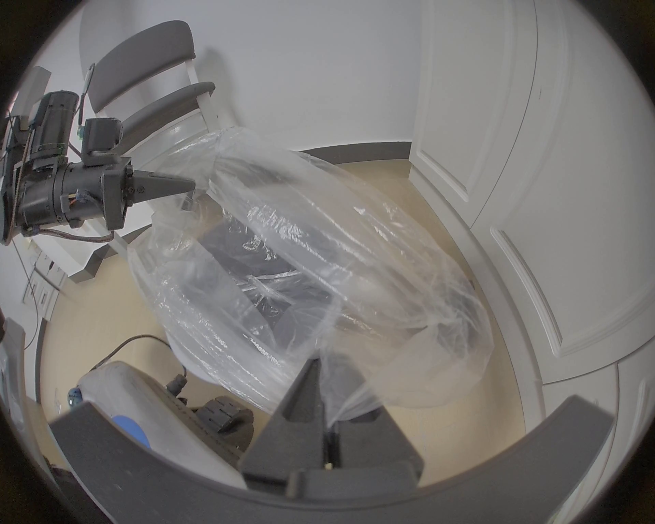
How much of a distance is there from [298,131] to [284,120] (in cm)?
7.7

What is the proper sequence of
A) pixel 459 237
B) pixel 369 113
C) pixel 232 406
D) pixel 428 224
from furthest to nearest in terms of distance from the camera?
1. pixel 369 113
2. pixel 428 224
3. pixel 459 237
4. pixel 232 406

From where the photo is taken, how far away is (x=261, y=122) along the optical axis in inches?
23.11

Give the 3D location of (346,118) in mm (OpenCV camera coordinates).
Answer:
(79, -614, 617)

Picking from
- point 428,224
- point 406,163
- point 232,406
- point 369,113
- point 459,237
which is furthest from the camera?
point 406,163

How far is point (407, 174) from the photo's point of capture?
0.698 meters

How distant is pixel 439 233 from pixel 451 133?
0.971 feet

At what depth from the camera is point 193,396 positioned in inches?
10.92

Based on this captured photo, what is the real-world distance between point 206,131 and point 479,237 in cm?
64.4

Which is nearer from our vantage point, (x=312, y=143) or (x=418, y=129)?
(x=418, y=129)

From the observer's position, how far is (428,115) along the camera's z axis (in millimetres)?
396

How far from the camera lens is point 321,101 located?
1.810 ft

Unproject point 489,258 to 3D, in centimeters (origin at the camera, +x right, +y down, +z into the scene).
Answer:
(38.5, -0.9, 32.5)

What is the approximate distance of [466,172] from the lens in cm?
33.9

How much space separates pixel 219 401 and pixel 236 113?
91.5 cm

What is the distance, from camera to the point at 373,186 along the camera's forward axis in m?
0.659

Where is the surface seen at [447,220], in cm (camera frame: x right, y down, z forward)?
(37.8, -13.3, 48.1)

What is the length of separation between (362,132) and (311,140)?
0.233 m

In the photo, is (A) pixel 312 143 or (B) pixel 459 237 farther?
(A) pixel 312 143

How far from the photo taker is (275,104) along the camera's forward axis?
0.535 meters

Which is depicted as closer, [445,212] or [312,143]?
[445,212]

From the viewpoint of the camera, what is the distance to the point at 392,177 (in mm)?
691

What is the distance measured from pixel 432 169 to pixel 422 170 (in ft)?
0.199
